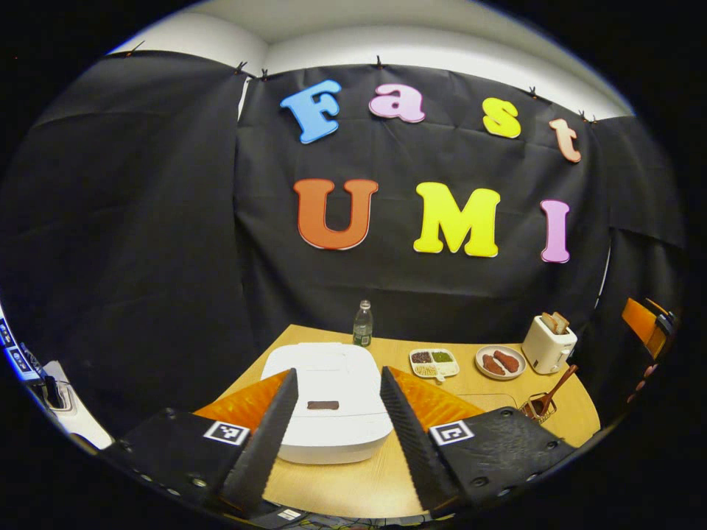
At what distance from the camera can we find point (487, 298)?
0.79 m

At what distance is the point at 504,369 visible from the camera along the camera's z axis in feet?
1.80

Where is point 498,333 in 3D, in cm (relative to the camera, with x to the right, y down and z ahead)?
(59.6, 31.3, 79.1)

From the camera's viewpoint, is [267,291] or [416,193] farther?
[267,291]

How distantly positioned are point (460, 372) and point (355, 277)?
519 millimetres

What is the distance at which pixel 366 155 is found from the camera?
0.77m

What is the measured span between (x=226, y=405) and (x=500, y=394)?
68.3cm

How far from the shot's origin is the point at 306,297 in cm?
88.5

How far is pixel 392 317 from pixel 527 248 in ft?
2.01

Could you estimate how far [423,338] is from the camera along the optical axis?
0.87 meters

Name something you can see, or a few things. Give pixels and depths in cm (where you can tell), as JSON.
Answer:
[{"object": "wooden spoon", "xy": [557, 389]}, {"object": "divided dish", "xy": [434, 361], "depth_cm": 63.5}, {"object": "small clear holder", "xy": [532, 411]}, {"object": "toaster", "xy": [548, 344]}, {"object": "water bottle", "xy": [361, 324]}, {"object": "wooden table", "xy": [355, 486]}]

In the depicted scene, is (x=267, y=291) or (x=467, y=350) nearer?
(x=467, y=350)

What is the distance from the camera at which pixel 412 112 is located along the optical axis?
2.289 feet

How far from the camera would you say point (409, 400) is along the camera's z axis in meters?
0.10

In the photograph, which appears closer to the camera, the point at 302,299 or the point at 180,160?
the point at 180,160

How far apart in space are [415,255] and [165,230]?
867 millimetres

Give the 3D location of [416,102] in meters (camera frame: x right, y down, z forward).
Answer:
(0.251, -0.716, 0.682)

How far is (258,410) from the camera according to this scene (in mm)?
85
